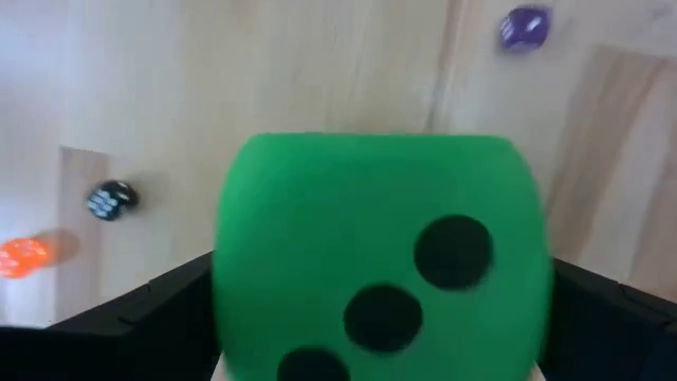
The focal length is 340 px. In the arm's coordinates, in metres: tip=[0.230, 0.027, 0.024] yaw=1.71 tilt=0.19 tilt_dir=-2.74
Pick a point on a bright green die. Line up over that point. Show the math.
Bright green die: pixel (382, 260)
Where the gripper would land: (373, 253)
Gap right in the image ≈ 0.001 m
Gap up in the image ≈ 0.011 m, ignoring height (the point only appears below the landing spot because of the viewpoint)
Image right, in the arm's axes = (cos(yaw), sin(yaw)) = (cos(1.71), sin(1.71)) = (-0.139, 0.990)
Image up, in the arm's axes = (-sin(yaw), cos(yaw)) = (-0.990, -0.139)
Move = gap right × image right + gap up × image up = 0.001 × (-0.139, 0.990) + 0.011 × (-0.990, -0.139) = (-0.011, -0.001) m
New position = tip + move = (0.230, 0.027) + (-0.011, -0.001) = (0.219, 0.026) m
Length of the move = √((-0.011)² + (-0.001)²) = 0.011 m
Lined up before the move (within 0.02 m)? 0.011 < 0.02, so yes
